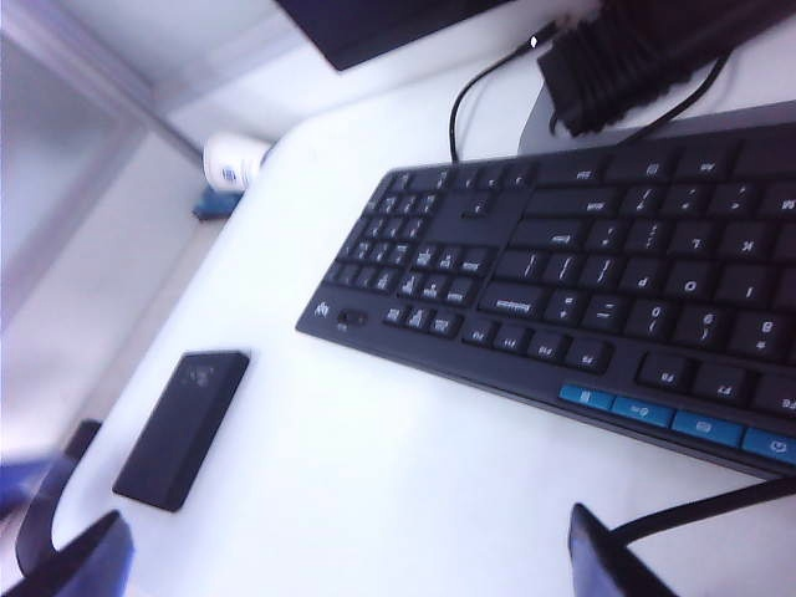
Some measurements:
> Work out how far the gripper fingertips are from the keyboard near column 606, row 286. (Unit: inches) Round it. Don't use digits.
Seven inches
